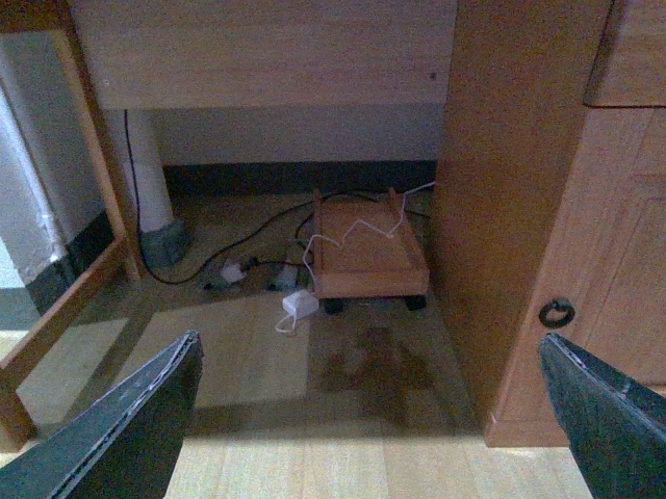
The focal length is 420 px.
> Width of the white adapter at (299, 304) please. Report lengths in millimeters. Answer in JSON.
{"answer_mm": 72}
